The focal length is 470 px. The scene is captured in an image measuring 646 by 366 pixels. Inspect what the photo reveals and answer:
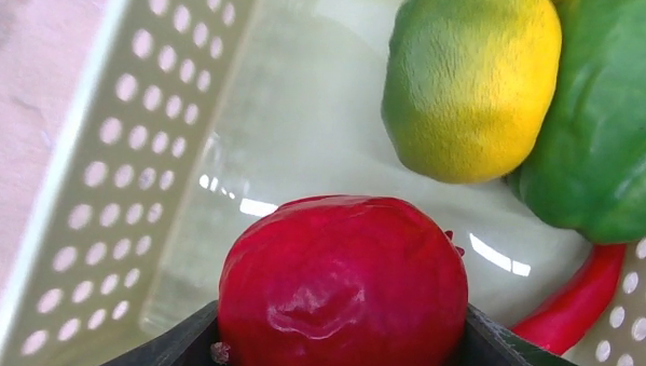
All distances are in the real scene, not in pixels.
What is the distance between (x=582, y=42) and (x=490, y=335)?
9.8cm

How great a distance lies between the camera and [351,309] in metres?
0.10

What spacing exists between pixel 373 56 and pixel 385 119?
63mm

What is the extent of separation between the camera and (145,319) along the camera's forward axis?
0.23 metres

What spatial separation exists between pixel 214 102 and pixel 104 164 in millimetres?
71

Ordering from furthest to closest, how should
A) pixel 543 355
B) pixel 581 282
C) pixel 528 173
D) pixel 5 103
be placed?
1. pixel 5 103
2. pixel 581 282
3. pixel 528 173
4. pixel 543 355

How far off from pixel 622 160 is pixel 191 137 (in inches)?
6.62

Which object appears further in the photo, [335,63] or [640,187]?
[335,63]

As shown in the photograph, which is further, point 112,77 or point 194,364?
point 112,77

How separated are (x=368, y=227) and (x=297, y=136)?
11.8cm

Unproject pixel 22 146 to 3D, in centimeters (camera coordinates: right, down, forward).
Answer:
(-14.7, -1.8, 23.7)

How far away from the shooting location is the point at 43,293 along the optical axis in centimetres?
15.6

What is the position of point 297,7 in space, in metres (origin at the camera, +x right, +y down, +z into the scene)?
(-0.012, -0.081, 0.219)

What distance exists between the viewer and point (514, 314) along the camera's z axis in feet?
0.67

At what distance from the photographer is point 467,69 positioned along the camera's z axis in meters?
0.14

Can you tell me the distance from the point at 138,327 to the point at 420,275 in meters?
0.17

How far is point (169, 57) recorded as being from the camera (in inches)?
6.81

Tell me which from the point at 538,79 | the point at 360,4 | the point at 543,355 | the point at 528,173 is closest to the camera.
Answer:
the point at 543,355

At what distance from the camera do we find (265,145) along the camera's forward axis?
220mm

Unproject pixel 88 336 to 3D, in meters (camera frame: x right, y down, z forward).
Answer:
(-0.092, 0.061, 0.188)

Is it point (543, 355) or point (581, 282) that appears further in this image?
point (581, 282)

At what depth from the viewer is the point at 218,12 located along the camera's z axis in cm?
19.3

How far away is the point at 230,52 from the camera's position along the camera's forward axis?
21.6 cm
